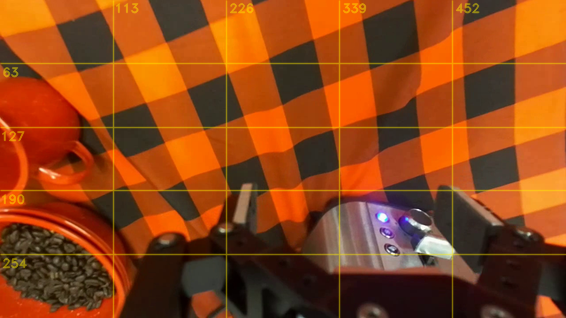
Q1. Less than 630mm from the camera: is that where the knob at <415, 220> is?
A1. Yes.

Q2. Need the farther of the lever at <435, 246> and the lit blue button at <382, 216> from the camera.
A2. The lit blue button.

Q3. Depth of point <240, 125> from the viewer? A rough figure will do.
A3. 294mm.

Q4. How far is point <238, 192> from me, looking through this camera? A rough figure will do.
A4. 322mm.

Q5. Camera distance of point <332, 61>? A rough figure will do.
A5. 266mm.

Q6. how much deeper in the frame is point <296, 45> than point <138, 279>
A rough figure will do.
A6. 171mm.

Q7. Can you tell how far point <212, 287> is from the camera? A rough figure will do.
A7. 115mm.

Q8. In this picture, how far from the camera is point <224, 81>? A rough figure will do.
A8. 278mm.

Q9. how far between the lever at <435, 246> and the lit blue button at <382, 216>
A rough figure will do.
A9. 50mm.

